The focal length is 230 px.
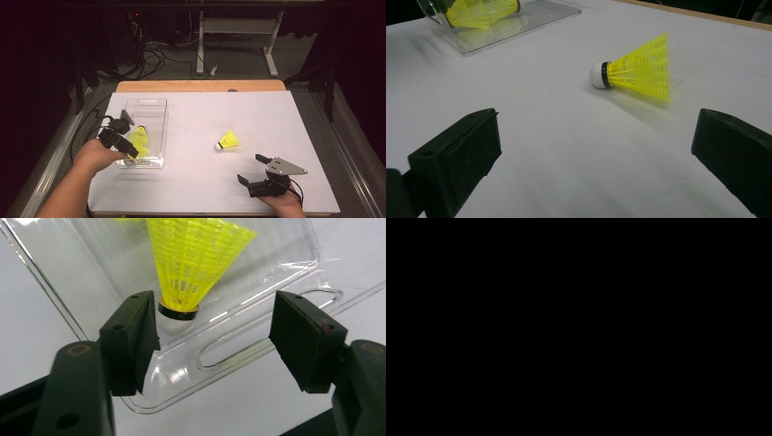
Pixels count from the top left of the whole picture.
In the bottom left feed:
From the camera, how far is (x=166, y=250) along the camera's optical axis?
0.403 feet

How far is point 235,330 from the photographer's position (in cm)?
18.1

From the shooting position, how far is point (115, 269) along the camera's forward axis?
161mm

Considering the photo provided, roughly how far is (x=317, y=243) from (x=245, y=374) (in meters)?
0.119

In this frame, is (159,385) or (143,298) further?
(159,385)

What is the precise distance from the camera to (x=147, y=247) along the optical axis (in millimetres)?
159

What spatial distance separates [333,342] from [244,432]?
0.160 m

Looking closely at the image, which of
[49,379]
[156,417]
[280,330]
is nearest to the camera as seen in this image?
[49,379]

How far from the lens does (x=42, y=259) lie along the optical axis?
0.155 m

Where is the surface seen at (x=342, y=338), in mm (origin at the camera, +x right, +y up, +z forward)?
(52, -4, 76)

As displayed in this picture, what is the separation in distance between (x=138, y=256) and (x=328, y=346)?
0.132 meters

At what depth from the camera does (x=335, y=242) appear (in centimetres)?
17.0

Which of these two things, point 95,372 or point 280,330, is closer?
point 95,372

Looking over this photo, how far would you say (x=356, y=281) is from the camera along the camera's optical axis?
0.590 ft

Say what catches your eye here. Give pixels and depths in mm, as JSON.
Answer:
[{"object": "boxed shuttlecock", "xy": [191, 255], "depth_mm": 123}]

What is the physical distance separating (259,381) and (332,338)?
0.127 m

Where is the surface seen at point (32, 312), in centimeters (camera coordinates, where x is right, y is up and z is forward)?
(-11.4, 1.0, 16.3)

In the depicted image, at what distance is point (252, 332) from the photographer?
0.599 ft
